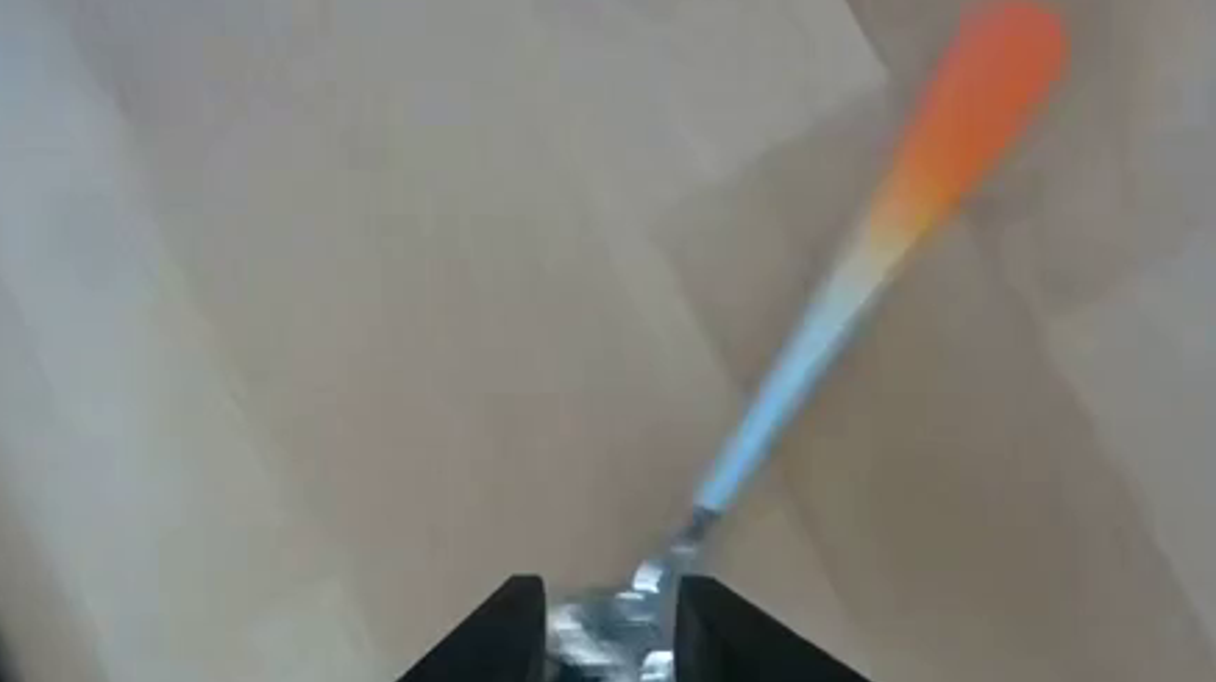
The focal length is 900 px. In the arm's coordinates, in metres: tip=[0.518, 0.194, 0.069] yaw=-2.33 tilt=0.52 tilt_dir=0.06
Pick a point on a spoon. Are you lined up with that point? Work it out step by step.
Spoon: at (808, 377)
Going straight down, the gripper lands at: (705, 562)
Offset right in the picture ≈ 0.017 m
Offset up in the picture ≈ 0.033 m
Picture right, in the arm's axes = (cos(yaw), sin(yaw)) = (cos(-2.33), sin(-2.33)) = (-0.688, -0.725)
Picture up, in the arm's axes = (-sin(yaw), cos(yaw)) = (0.725, -0.688)
Move = offset right * picture right + offset up * picture up = 0.017 * (-0.688, -0.725) + 0.033 * (0.725, -0.688) = (0.012, -0.035) m
Goal = tip + move = (0.518, 0.194) + (0.012, -0.035) = (0.530, 0.159) m
Distance to move = sqrt(0.012^2 + (-0.035)^2) = 0.037 m
Lined up (within 0.02 m)? 0.037 >= 0.02, so no
